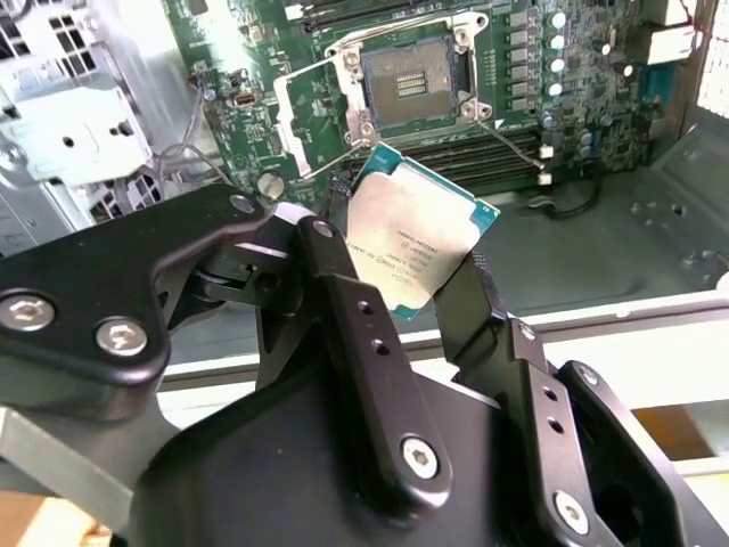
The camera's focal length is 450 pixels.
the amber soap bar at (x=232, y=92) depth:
Can't see any amber soap bar
straight-line distance the surface at (x=210, y=79) to the surface at (x=127, y=25):
64 mm
depth gap the green motherboard at (x=581, y=86) vs the surface at (x=350, y=396):
225 mm
